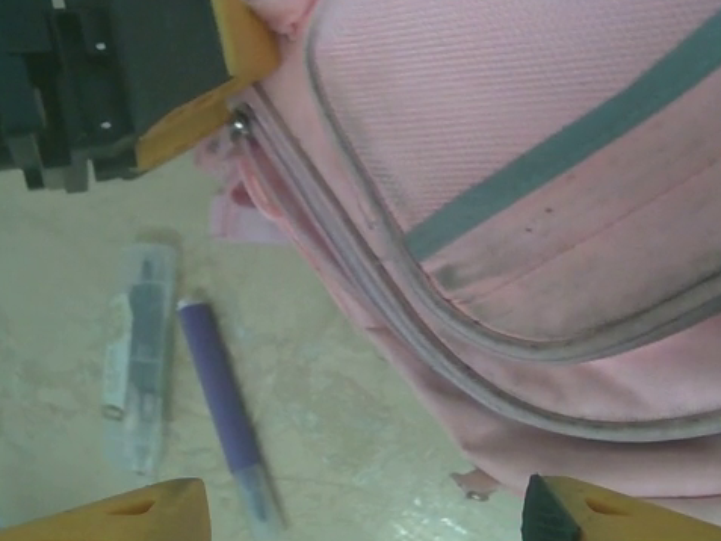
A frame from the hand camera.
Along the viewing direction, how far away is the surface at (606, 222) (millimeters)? ~157 millimeters
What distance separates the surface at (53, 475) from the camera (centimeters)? ~39.8 centimeters
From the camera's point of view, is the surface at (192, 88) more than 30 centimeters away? no
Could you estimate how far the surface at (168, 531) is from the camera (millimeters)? ~75 millimeters
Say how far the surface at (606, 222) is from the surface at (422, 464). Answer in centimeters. ~14.0 centimeters
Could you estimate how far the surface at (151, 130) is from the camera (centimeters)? ~19.1 centimeters
